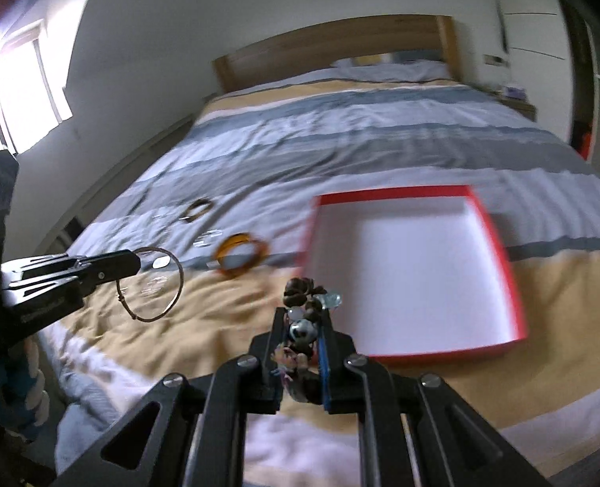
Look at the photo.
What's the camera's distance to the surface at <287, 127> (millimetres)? 748 millimetres
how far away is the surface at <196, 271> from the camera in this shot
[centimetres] 32.9 centimetres
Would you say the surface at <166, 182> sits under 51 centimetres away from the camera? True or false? False
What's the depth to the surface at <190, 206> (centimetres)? 49.5 centimetres
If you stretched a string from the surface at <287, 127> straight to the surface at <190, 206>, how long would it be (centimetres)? 44.6 centimetres
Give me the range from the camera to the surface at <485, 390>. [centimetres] 12.3 centimetres
